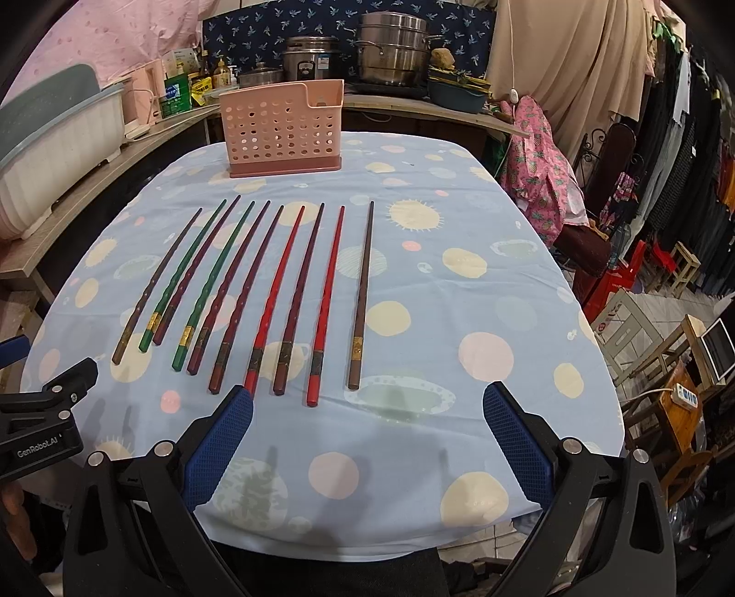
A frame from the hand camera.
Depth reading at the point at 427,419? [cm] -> It's about 17.4 cm away.
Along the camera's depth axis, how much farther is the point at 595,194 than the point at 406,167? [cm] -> About 58.1 cm.
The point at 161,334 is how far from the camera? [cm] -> Roughly 19.8 cm from the viewpoint.
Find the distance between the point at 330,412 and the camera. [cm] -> It's 17.5 cm away.
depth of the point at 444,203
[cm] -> About 35.2 cm.
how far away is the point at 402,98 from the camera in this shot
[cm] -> About 84.5 cm from the camera.
